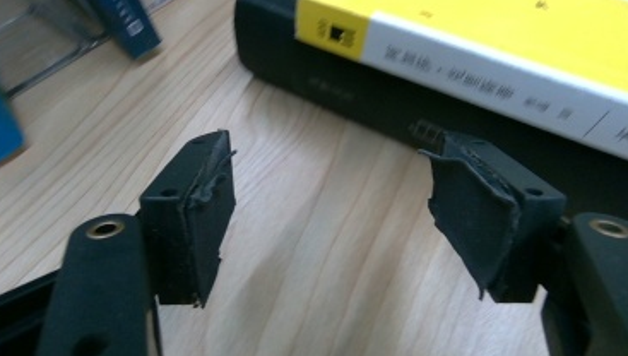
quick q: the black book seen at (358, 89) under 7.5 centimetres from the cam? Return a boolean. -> False
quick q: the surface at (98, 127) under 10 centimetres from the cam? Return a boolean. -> False
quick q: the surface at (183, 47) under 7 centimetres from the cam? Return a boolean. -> False
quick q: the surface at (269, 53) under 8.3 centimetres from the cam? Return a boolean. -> False
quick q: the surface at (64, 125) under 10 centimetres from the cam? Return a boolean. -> False
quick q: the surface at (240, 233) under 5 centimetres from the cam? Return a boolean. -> False
